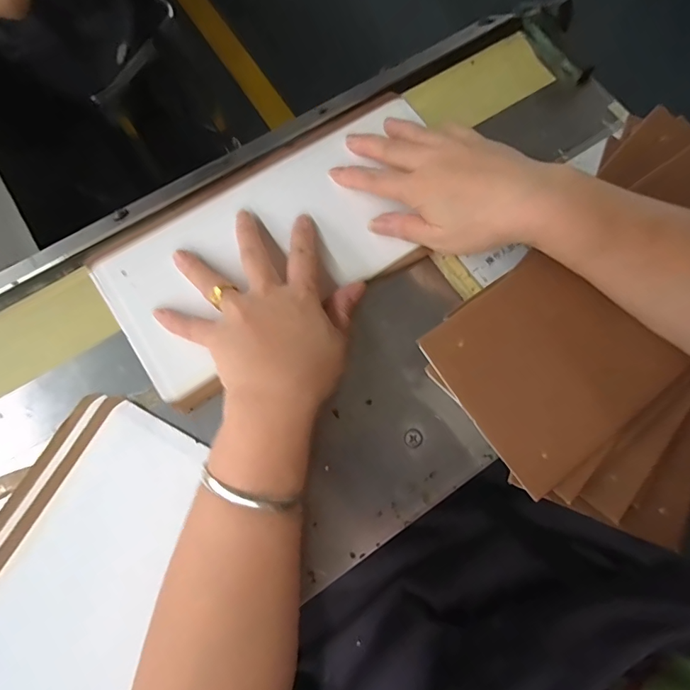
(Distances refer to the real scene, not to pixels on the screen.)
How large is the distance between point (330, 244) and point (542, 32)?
279 mm

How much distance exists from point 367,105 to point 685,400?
328 millimetres

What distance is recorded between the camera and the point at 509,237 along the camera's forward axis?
288 mm

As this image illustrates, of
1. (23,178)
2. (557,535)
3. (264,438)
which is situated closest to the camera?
(264,438)

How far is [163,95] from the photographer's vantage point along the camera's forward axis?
3.833ft

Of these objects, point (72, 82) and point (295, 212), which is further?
point (72, 82)

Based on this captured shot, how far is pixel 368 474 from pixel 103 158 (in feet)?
3.075

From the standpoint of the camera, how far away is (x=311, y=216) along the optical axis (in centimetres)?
35.0

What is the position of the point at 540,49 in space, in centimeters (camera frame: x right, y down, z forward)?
(17.7, -26.6, 40.2)

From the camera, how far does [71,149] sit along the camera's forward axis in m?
0.875

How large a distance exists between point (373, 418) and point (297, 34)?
69.36 inches

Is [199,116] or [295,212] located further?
[199,116]

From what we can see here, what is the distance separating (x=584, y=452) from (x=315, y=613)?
33.5 cm

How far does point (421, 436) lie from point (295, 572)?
118 mm

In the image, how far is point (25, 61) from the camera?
0.759 metres

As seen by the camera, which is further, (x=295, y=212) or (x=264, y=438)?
(x=295, y=212)

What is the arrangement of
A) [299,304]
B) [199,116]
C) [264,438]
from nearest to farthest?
[264,438], [299,304], [199,116]

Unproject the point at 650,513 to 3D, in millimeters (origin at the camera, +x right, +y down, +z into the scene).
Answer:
(205, 113, 300)

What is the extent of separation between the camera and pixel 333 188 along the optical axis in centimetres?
35.9

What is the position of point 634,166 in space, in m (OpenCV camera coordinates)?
(0.226, -0.140, 0.349)

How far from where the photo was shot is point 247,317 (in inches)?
10.91

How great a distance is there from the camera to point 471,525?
0.434 meters

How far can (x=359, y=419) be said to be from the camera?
12.29 inches
